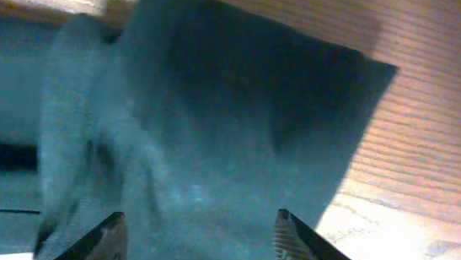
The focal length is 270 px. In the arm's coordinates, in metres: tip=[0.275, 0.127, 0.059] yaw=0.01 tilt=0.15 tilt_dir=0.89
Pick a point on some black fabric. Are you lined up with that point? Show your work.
Black fabric: at (202, 116)
Going straight down, the gripper lands at: (187, 157)
Gap right in the picture ≈ 0.008 m
Gap up in the picture ≈ 0.025 m
Picture right, in the arm's axes = (cos(yaw), sin(yaw)) = (cos(0.01), sin(0.01)) = (1.000, 0.010)
Picture up, in the arm's axes = (-sin(yaw), cos(yaw)) = (-0.010, 1.000)
Move = gap right * picture right + gap up * picture up = 0.008 * (1.000, 0.010) + 0.025 * (-0.010, 1.000) = (0.008, 0.025) m
Goal = tip + move = (0.275, 0.127) + (0.008, 0.025) = (0.283, 0.152) m
Length of the move = sqrt(0.008^2 + 0.025^2) = 0.026 m
Lined up (within 0.02 m)? 0.026 >= 0.02, so no
